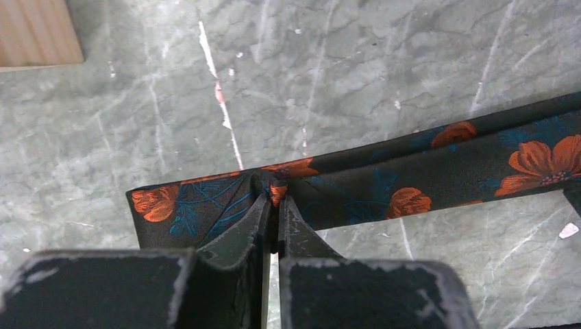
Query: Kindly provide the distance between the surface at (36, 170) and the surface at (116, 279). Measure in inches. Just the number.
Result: 7.1
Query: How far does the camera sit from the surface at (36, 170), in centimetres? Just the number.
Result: 16.4
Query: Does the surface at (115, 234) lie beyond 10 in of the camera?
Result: no
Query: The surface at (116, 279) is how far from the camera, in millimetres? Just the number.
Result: 32
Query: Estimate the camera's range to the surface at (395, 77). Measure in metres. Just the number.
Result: 0.139
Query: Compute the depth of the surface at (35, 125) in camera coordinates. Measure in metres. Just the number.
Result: 0.155
